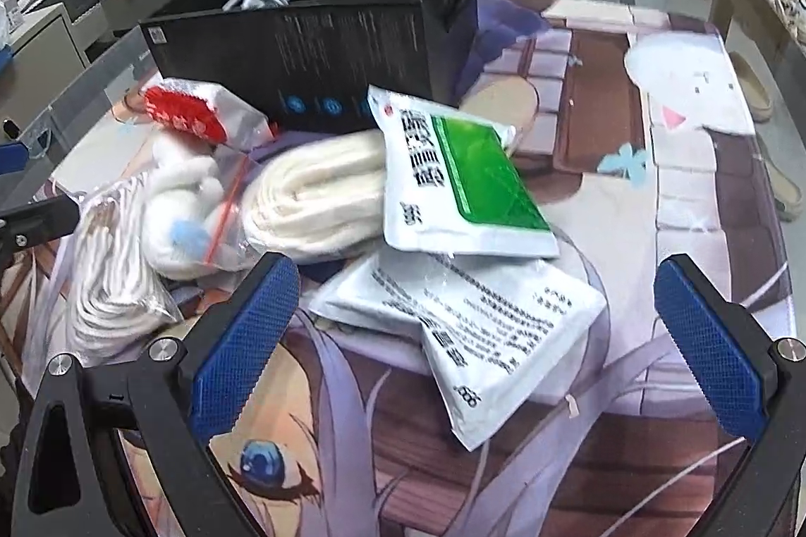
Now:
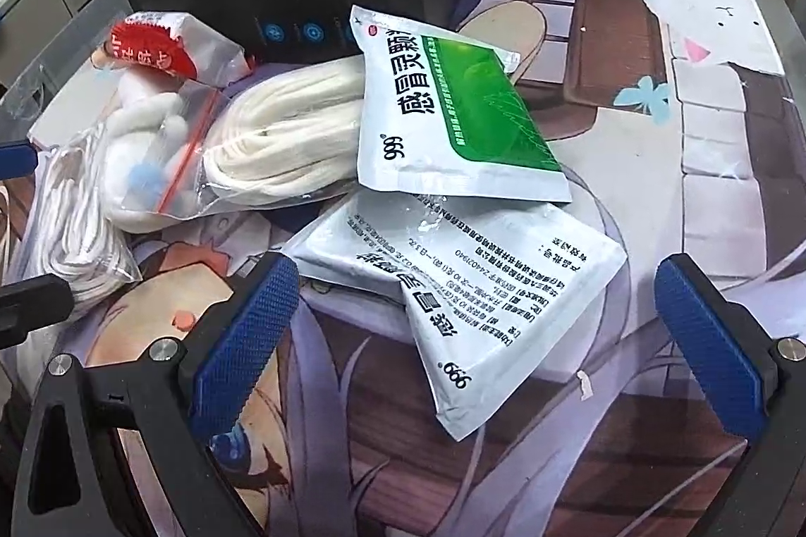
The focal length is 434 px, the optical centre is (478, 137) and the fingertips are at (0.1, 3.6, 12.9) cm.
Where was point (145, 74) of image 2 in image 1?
[178, 137]
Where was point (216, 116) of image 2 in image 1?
[247, 179]
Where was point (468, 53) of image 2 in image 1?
[471, 131]
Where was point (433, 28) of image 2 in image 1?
[439, 107]
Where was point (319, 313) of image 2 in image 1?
[346, 351]
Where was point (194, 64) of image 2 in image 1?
[225, 131]
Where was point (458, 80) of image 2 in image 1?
[463, 155]
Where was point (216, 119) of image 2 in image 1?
[248, 182]
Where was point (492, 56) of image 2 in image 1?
[491, 133]
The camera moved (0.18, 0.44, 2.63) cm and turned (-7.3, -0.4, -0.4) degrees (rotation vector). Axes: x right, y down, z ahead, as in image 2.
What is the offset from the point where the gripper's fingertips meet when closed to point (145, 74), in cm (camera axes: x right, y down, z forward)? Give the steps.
In image 1: (178, 137)
Lens distortion: too large to triangulate
Depth by eye ≈ 14.4 cm
Right of the camera ≈ -14.3 cm
Down from the camera ≈ -2.7 cm
From the fingertips = (right, down, depth) − fingertips = (-14.3, -2.7, 14.4) − (0.1, 3.6, 12.9) = (-14.4, -6.3, 1.5) cm
If I closed now, would that point be between the fingertips? no
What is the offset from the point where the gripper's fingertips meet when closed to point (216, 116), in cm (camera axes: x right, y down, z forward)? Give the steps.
In image 1: (247, 179)
Lens distortion: too large to triangulate
Depth by eye ≈ 15.3 cm
Right of the camera ≈ -10.7 cm
Down from the camera ≈ -0.9 cm
From the fingertips = (right, down, depth) − fingertips = (-10.7, -0.9, 15.3) − (0.1, 3.6, 12.9) = (-10.8, -4.5, 2.4) cm
If I closed now, would that point be between the fingertips? no
